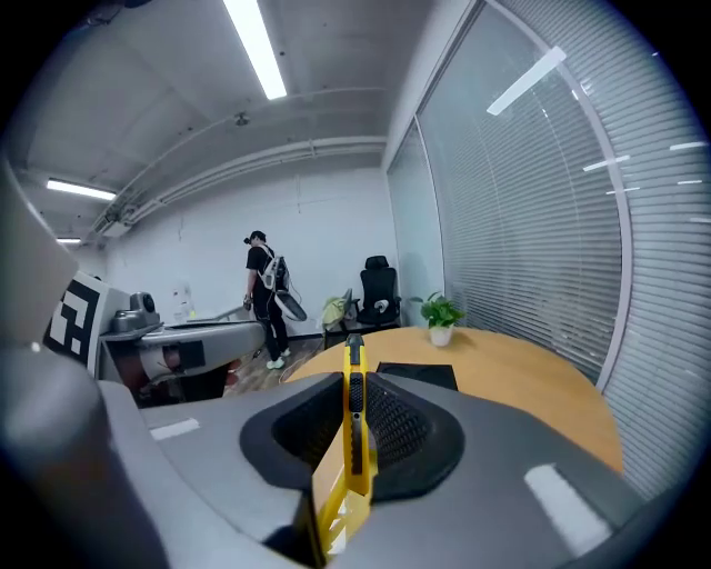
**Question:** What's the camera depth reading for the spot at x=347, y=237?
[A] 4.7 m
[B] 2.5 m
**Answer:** [B] 2.5 m

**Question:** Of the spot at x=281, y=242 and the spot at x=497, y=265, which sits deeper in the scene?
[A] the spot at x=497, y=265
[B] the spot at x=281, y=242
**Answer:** [B] the spot at x=281, y=242

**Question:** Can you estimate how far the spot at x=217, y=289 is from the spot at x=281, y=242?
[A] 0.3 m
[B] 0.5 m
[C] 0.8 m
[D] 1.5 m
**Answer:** [D] 1.5 m

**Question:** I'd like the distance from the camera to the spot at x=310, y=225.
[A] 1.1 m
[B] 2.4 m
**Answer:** [B] 2.4 m

